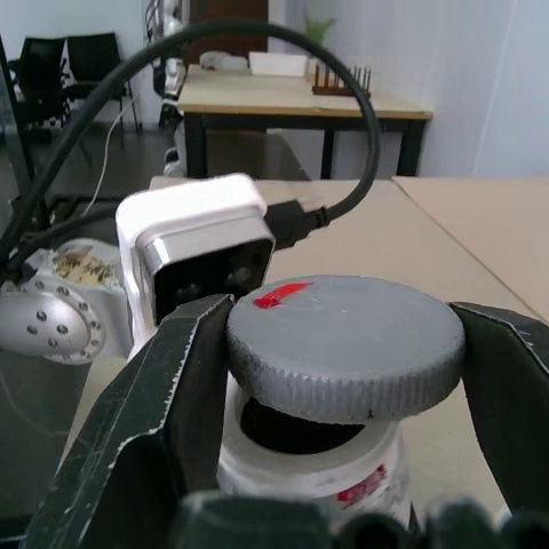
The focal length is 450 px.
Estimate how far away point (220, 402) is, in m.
0.087
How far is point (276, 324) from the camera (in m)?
0.092
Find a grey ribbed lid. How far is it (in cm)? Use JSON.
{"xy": [329, 349], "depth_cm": 8.2}
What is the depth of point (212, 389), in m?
0.080
